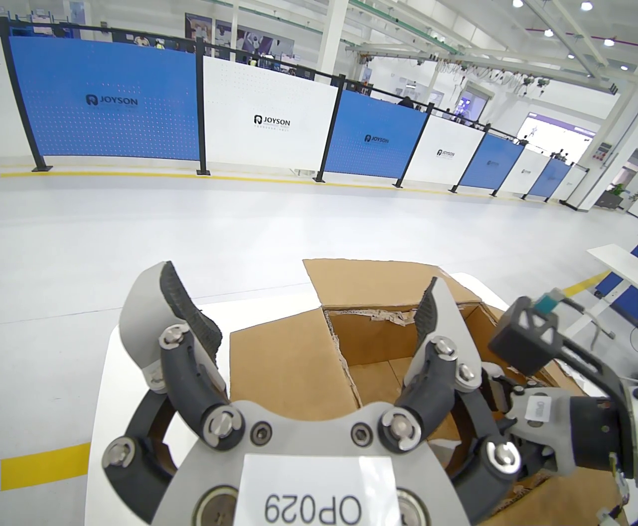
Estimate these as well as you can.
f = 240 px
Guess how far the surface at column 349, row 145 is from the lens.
approximately 3.00 m

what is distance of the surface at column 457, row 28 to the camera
approximately 4.93 m

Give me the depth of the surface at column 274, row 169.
approximately 2.97 m

